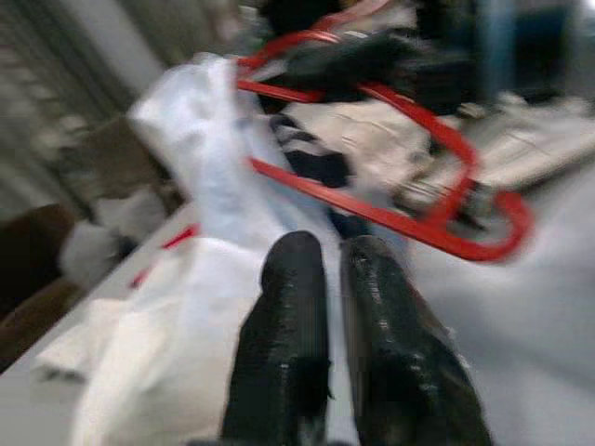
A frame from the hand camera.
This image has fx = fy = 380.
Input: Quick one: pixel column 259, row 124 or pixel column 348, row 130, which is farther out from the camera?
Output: pixel column 348, row 130
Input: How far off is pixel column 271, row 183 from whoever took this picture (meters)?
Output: 0.214 meters
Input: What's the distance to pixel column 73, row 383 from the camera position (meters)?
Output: 0.447 meters
